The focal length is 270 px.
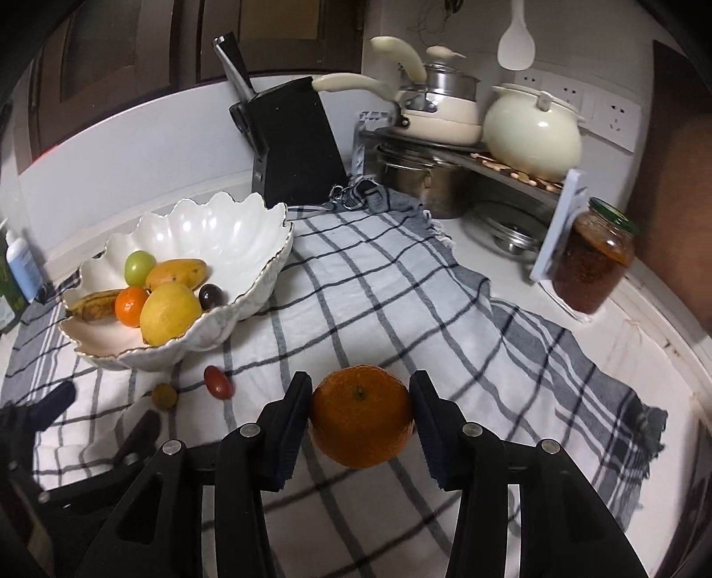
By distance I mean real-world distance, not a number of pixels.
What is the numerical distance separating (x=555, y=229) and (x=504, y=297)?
0.359ft

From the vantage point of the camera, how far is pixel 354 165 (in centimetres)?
49.9

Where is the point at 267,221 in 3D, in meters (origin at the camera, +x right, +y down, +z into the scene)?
(-0.111, -0.101, 0.306)

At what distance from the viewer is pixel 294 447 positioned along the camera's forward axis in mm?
82

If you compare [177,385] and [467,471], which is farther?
[177,385]

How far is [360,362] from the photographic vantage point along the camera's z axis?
0.228m

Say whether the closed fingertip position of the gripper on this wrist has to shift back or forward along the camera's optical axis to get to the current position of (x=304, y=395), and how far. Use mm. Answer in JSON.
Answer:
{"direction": "back", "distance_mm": 26}

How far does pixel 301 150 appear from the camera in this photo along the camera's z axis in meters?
0.373

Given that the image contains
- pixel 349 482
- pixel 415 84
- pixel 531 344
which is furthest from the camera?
pixel 415 84

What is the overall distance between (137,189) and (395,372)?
20.72 inches

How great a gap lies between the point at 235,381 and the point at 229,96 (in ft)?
1.527

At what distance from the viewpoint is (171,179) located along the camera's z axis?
0.377 metres

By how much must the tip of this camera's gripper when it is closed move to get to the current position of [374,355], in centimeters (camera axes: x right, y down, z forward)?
(1.2, 0.7, 10.5)

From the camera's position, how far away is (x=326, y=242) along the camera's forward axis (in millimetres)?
369

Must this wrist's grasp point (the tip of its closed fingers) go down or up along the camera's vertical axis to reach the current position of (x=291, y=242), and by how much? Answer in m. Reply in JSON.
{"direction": "up", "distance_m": 0.095}

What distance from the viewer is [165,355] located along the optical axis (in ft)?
0.515

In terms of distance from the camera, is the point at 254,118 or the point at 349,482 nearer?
the point at 349,482

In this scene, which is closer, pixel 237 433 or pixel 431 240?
pixel 237 433

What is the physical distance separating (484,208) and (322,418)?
418mm

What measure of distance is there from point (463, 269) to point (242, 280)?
262 mm

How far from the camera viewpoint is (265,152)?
1.151ft

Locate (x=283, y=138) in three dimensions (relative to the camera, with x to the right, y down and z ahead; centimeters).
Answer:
(-11.4, -25.0, 34.5)

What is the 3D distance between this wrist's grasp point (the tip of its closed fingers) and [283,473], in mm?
68

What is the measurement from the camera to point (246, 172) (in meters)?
0.453

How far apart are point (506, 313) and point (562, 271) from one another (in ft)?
0.480

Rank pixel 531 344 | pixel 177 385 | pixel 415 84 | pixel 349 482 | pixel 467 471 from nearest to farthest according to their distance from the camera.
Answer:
pixel 467 471
pixel 349 482
pixel 177 385
pixel 531 344
pixel 415 84

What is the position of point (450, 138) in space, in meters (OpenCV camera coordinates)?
(0.145, -0.267, 0.364)
